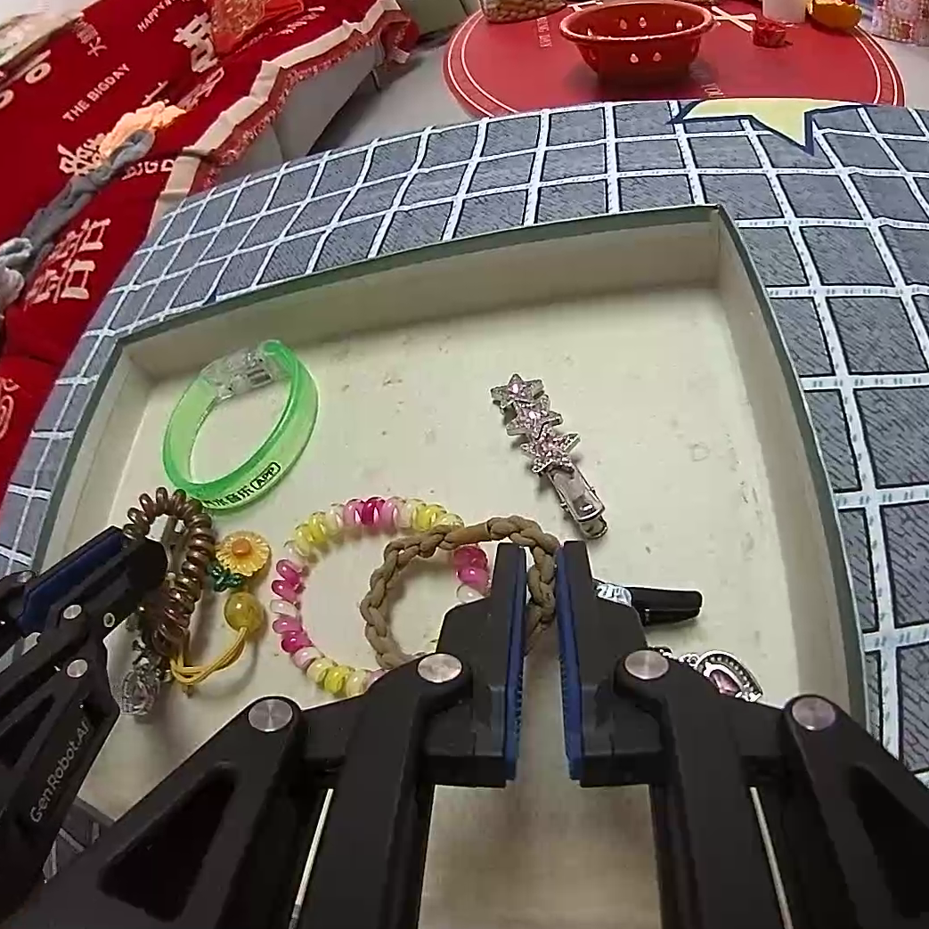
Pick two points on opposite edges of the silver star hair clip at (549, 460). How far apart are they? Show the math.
True size ≈ 1.6 cm
Endpoints: (532, 471), (578, 442)
Size in the image = √((578 - 532)² + (471 - 442)²) = 54 px
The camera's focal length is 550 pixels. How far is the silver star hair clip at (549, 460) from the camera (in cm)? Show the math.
Distance = focal length · true size / size in the image = 550 · 1.6 / 54 = 16.3 cm
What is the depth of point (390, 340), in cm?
21.4
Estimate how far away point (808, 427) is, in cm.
12.3
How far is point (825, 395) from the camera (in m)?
0.164
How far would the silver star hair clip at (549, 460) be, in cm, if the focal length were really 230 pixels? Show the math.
Distance = focal length · true size / size in the image = 230 · 1.6 / 54 = 6.8 cm
